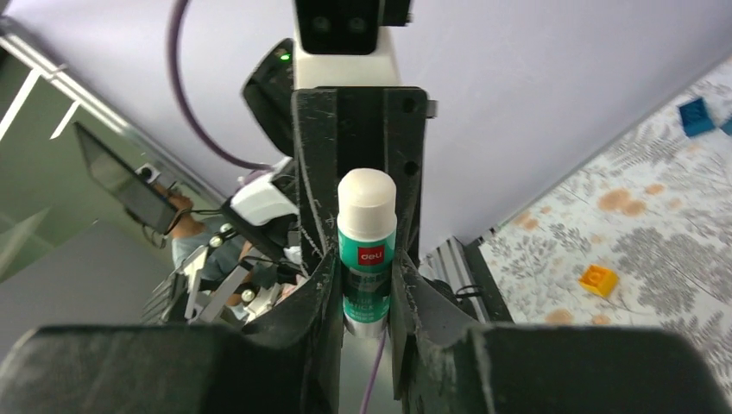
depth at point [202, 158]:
31 inches
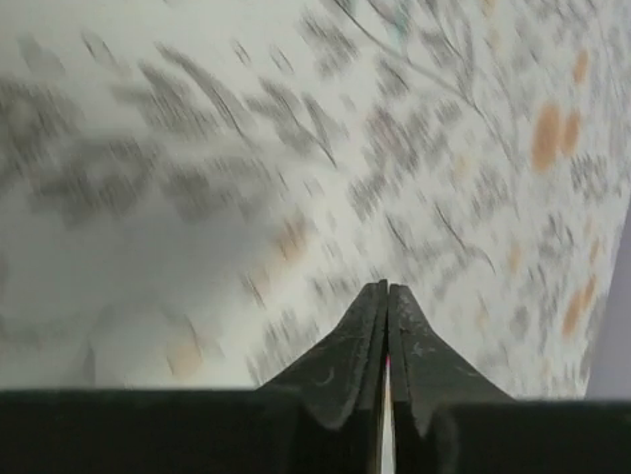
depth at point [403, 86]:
7 inches
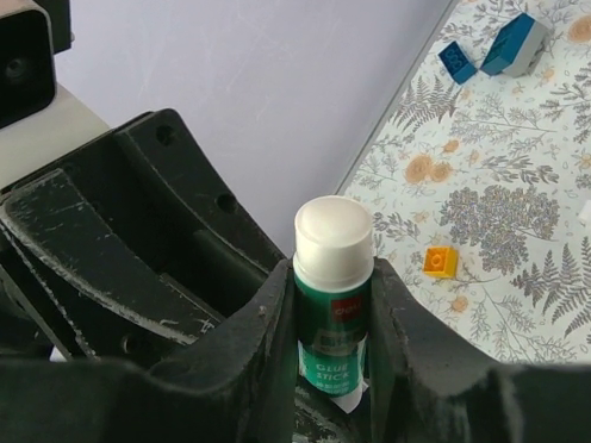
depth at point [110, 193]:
7 inches
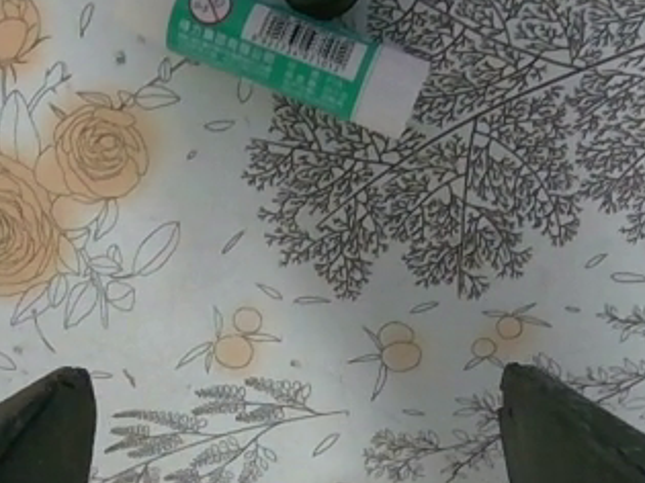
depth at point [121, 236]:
10 inches
